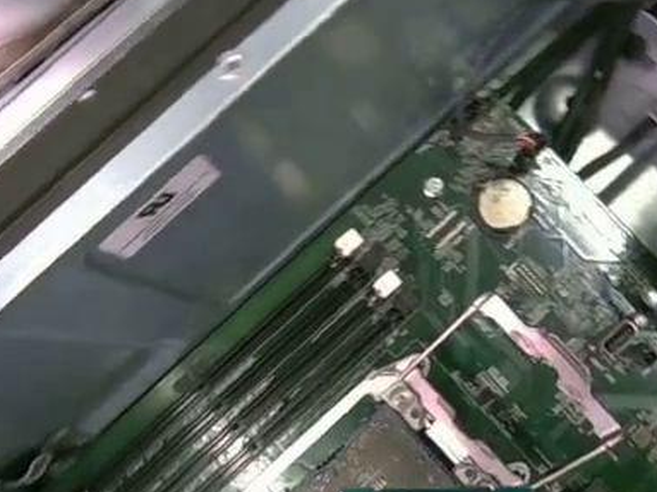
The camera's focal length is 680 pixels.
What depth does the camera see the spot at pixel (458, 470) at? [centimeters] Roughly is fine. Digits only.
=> 24
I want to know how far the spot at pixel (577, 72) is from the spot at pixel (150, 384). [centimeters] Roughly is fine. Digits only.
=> 21
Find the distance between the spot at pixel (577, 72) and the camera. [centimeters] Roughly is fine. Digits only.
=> 28
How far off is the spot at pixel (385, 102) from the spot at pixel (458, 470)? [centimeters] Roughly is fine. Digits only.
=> 13
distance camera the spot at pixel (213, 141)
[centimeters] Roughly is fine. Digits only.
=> 16
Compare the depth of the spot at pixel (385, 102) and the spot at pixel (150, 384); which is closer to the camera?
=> spot at pixel (385, 102)
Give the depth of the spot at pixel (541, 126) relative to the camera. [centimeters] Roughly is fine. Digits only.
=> 28
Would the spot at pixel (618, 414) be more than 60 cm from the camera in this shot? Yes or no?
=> No.
